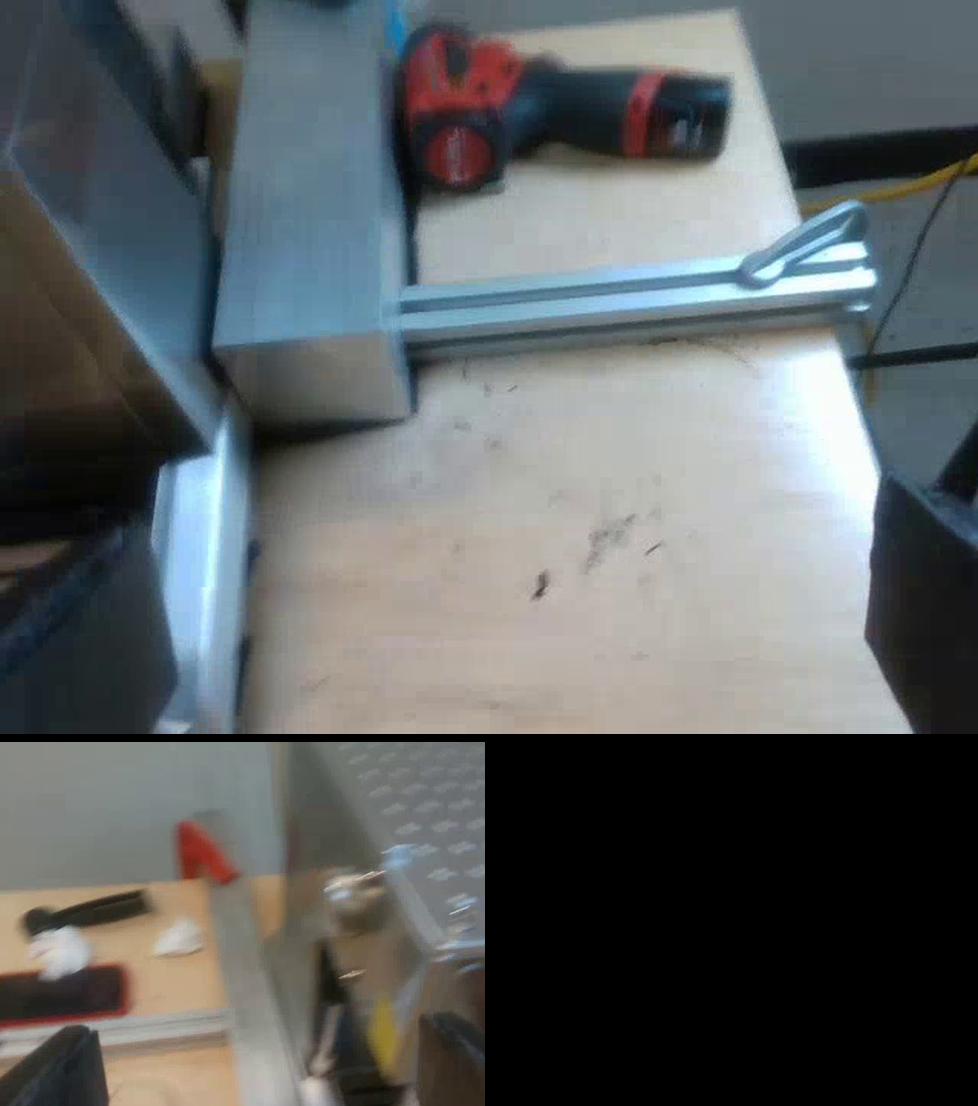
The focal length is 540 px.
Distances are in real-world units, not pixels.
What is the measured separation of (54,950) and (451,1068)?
1.836ft

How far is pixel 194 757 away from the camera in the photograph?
747 mm

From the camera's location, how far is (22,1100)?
84 mm

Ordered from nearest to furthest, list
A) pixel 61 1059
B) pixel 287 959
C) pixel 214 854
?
pixel 61 1059 → pixel 287 959 → pixel 214 854

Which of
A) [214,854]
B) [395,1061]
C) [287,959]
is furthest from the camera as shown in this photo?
[214,854]

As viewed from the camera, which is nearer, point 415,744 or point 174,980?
point 415,744

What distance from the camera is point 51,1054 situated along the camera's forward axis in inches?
3.92

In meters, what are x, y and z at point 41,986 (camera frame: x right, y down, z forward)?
(-0.220, 0.068, 0.589)

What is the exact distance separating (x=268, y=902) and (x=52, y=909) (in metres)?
0.28

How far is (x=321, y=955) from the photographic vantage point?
0.37 metres

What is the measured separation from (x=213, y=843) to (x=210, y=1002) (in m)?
0.23

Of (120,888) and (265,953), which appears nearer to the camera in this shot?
(265,953)

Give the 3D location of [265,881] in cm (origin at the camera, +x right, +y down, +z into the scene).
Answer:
(3.2, -5.8, 73.8)

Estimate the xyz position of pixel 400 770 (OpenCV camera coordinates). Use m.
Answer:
(0.098, -0.095, 0.337)

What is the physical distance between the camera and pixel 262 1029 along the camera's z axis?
50.0 centimetres

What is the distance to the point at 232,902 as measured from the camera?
63.4 centimetres

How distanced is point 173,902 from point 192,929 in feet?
0.26

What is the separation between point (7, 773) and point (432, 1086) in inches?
29.07

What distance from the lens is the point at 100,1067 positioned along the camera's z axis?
11.8 centimetres

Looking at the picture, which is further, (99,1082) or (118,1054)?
(118,1054)

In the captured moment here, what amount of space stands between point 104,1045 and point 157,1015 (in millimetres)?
58

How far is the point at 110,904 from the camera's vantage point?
68.3 cm

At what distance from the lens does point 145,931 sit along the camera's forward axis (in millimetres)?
674
